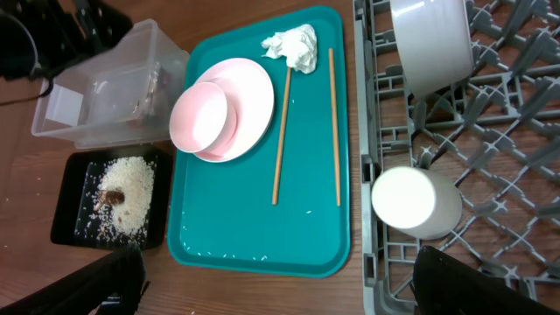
Teleop check — nudging the hand 30 in forward, would it still be short of the pale pink plate at (238,74)?
=> No
left shift needed to align gripper with the dish rack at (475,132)?
=> No
What's the spacing between the jaw tips and the white cup at (416,202) (inches)? Reply in plain English.
=> I'd put it at 7.7 in.
Give me the side offset to the pale pink plate at (238,74), measured from the fingertips. Give it in inches. Reply in plain English.
=> 2.8 in left, roughly.
Along the approach direction, how far is the dish rack past the fingertips (inches)? Reply in plain English.
=> Estimated 9.5 in.
